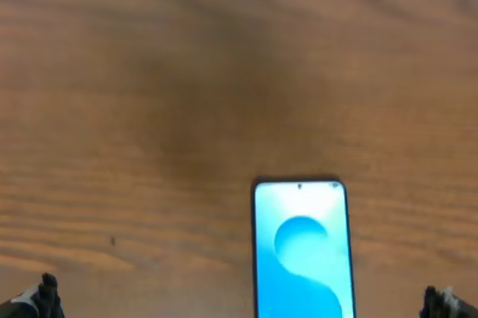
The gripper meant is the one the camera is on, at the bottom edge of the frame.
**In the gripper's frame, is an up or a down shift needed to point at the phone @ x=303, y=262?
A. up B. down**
B. down

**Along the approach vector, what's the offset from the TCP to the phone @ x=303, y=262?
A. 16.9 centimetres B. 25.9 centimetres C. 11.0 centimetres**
A. 16.9 centimetres

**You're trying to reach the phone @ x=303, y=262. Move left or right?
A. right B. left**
A. right

